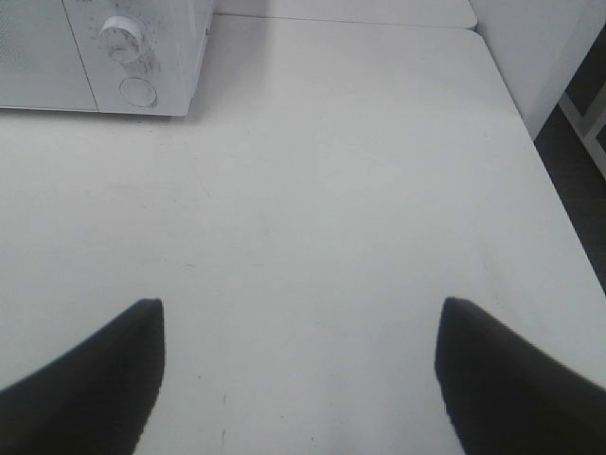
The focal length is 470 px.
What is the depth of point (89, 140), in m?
0.500
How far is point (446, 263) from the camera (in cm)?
43.2
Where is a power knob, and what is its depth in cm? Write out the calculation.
Pixel: (120, 35)
Opposite edges: (106, 49), (141, 27)
Size in pixels = √((141 - 106)² + (49 - 27)²) = 41 px
Real size ≈ 3.7 cm
Distance = focal length × real size / size in pixels = 470 × 3.7 / 41 = 42.4 cm
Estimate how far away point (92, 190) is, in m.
0.459
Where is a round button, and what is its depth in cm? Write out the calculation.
Pixel: (137, 90)
Opposite edges: (120, 92), (155, 92)
Size in pixels = 155 - 120 = 35 px
Real size ≈ 3.6 cm
Distance = focal length × real size / size in pixels = 470 × 3.6 / 35 = 48.3 cm
